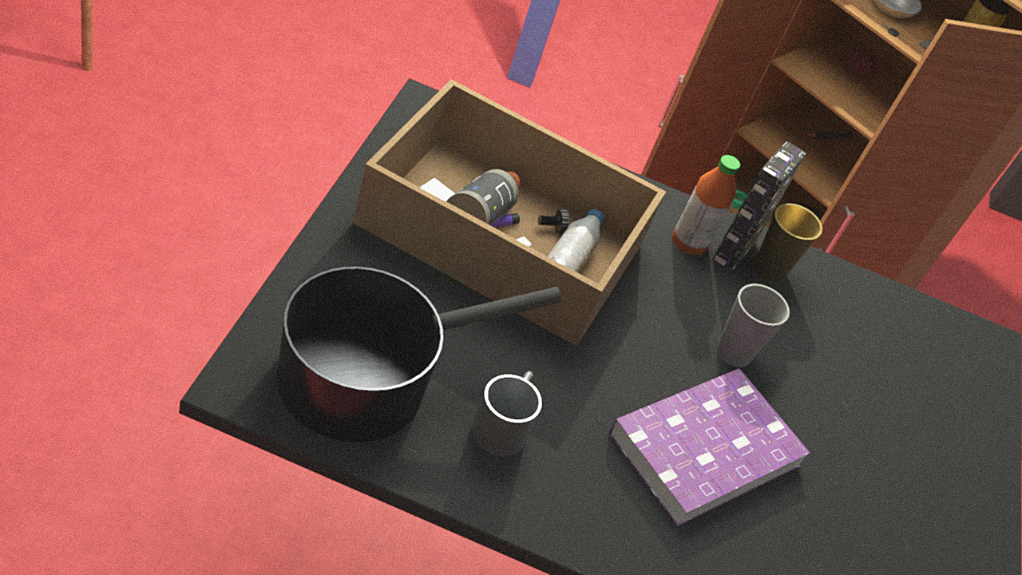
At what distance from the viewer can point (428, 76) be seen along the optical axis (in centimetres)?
354.9

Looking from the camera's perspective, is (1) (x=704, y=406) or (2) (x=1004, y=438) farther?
(2) (x=1004, y=438)

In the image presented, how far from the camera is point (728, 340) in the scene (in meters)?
1.72

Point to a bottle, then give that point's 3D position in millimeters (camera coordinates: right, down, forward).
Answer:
[488,196], at (-33, -134, 1718)

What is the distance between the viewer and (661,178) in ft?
9.71

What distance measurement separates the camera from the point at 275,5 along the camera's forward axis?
11.797ft

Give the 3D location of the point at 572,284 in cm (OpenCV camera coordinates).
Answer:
(8.6, -0.4, 162.8)

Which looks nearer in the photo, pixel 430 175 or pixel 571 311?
pixel 571 311

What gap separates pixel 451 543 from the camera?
2496 mm

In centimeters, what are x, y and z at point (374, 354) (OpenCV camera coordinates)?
(-18.5, 9.0, 158.9)

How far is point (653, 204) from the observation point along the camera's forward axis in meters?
1.76

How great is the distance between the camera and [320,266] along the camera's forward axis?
5.499 ft

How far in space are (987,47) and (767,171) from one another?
815 mm

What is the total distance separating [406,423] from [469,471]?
0.10 metres

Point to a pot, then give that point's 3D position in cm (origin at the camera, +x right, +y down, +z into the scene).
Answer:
(368, 350), at (-19.3, 8.5, 159.1)

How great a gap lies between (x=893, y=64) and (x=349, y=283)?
1.91m

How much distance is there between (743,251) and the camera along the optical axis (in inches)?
73.81

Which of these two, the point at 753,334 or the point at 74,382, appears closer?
the point at 753,334

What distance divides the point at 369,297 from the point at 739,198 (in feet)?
5.87
